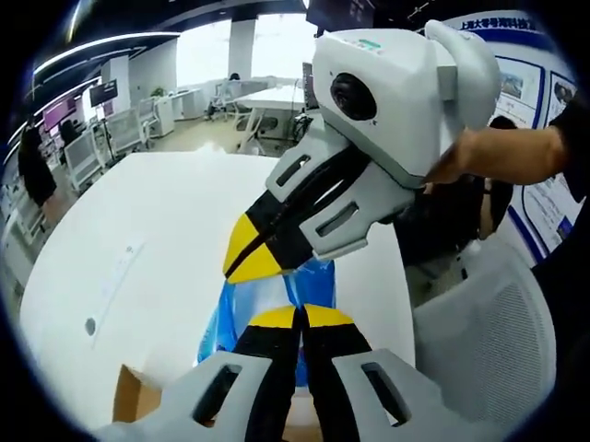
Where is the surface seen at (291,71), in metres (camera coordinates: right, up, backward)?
(-0.231, 3.379, -3.511)

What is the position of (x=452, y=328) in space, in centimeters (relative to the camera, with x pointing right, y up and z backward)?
(23.9, -17.3, -20.3)

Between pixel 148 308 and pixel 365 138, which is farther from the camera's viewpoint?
pixel 148 308

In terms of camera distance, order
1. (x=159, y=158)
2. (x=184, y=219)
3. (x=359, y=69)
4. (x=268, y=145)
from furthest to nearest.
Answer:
(x=268, y=145) > (x=159, y=158) > (x=184, y=219) > (x=359, y=69)

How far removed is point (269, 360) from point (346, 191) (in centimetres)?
8.9

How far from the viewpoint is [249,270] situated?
0.381 feet

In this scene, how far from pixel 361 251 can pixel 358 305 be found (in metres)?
0.12

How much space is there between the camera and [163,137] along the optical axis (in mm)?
2894

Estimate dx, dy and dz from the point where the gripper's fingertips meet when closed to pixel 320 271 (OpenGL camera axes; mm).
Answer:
(16, 13, -12)

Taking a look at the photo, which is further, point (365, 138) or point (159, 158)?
point (159, 158)

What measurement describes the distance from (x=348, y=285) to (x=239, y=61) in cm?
510.8

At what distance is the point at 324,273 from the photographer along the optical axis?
5.39 inches

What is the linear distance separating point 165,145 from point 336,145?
12.045 feet

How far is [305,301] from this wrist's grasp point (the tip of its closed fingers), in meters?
0.007

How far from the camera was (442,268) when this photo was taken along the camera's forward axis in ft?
2.49

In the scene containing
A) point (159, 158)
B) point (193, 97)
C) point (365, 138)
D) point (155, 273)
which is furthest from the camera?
point (193, 97)

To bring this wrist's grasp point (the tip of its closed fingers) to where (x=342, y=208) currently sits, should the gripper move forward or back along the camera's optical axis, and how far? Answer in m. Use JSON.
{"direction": "back", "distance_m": 0.021}

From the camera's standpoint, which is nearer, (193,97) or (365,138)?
(365,138)

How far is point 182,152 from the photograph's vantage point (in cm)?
66.2

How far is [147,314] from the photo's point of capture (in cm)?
22.7

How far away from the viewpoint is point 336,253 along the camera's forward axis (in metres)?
0.10

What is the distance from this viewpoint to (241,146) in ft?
6.83

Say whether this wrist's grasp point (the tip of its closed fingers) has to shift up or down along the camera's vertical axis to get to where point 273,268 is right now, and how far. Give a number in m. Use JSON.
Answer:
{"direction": "up", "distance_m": 0.022}

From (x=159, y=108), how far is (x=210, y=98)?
1.35 m

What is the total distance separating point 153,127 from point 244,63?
8.265 ft

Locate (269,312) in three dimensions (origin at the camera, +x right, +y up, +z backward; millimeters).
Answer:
(-17, -50, -95)

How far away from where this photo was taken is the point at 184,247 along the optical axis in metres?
0.34
